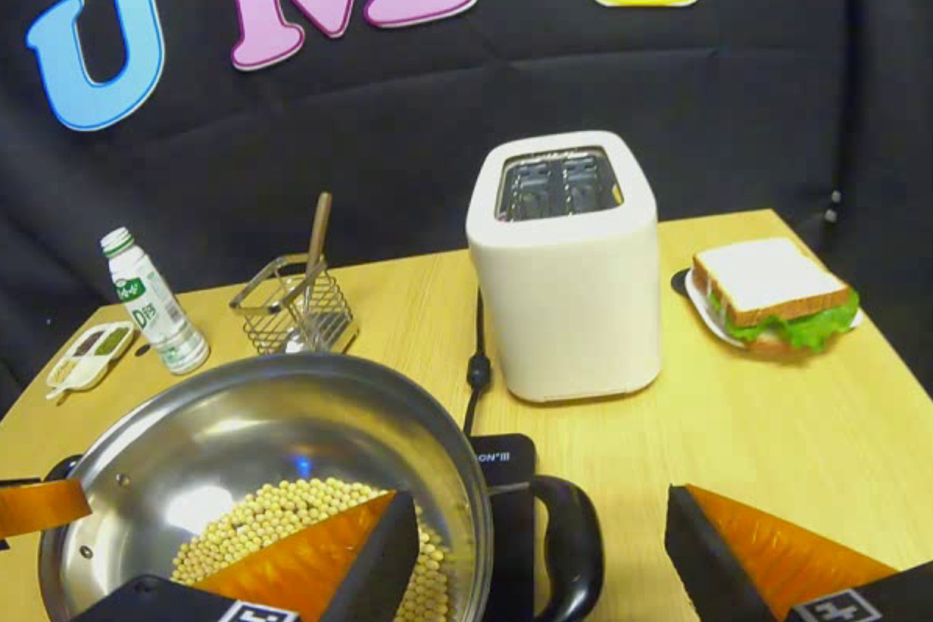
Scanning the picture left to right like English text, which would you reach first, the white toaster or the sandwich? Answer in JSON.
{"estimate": "the white toaster"}
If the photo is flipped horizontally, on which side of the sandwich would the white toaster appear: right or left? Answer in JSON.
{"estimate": "right"}
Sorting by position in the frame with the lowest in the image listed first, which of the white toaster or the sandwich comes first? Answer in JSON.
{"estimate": "the sandwich"}
